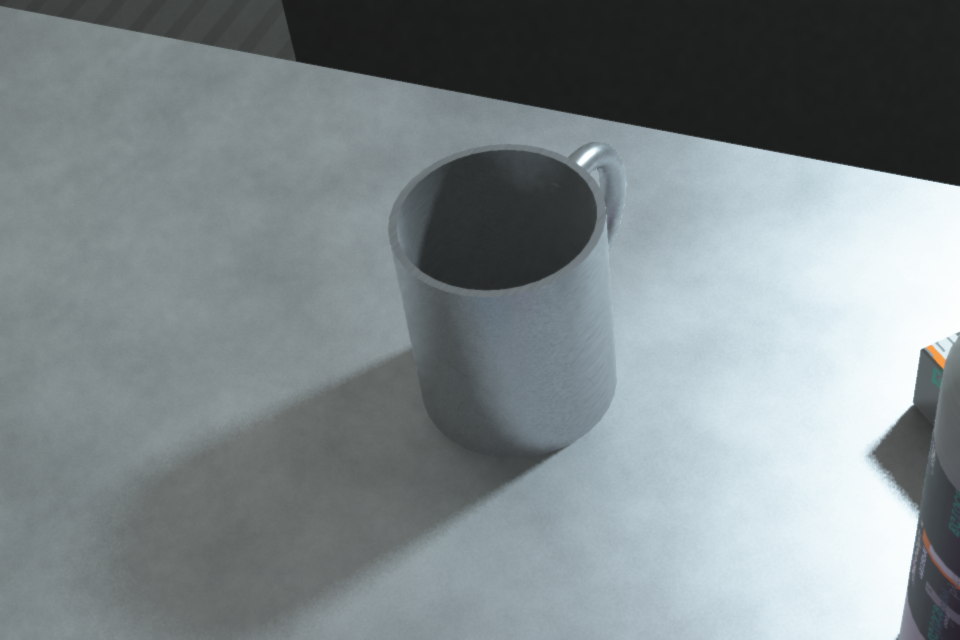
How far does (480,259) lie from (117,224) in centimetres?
17.9

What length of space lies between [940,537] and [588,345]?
15.7 centimetres

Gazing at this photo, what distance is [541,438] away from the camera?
56.8cm

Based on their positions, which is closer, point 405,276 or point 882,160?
point 405,276

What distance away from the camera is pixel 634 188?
664 mm

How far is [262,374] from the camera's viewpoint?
0.61m

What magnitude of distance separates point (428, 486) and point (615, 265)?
12.7 centimetres

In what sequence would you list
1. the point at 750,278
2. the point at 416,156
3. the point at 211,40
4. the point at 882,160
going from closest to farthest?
the point at 750,278 → the point at 416,156 → the point at 882,160 → the point at 211,40

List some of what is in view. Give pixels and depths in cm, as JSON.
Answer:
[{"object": "mug", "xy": [522, 338], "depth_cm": 52.7}]

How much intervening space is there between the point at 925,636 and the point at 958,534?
0.06 m

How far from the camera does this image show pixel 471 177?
0.57 m

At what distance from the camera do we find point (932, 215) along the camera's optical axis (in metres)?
0.64

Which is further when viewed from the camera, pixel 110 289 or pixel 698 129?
pixel 698 129

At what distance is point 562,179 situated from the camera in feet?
1.83

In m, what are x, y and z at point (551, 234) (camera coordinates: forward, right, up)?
(0.584, 0.026, 0.032)

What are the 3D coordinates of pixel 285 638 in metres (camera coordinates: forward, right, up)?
(0.533, -0.066, -0.107)

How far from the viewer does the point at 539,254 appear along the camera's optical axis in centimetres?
59.5

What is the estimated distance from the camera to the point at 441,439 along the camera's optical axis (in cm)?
58.4
